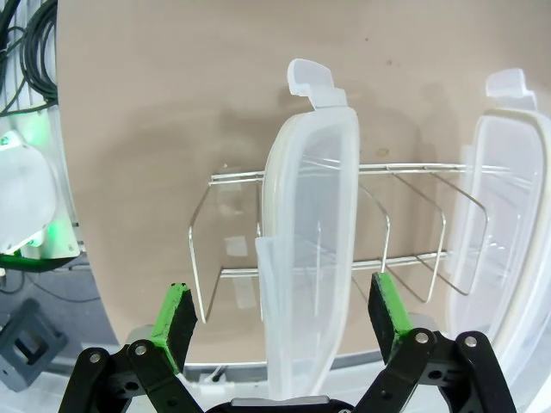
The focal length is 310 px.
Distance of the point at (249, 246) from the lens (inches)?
roughly 10.9 inches

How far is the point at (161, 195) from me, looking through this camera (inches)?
roughly 10.2 inches

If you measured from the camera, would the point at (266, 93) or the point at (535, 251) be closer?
the point at (535, 251)

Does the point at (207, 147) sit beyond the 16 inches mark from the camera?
no

